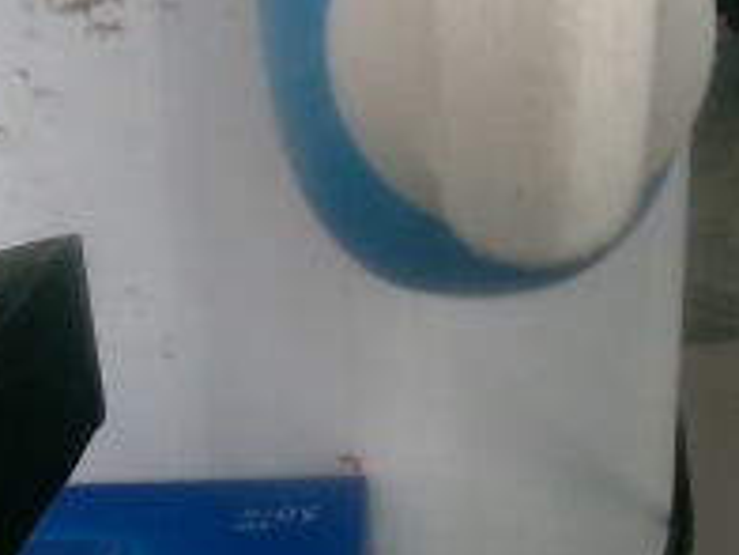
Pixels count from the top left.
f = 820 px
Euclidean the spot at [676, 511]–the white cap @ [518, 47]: 371 millimeters
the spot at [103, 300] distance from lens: 353 millimeters
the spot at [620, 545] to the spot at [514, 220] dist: 357 millimeters
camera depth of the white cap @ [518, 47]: 62 millimeters
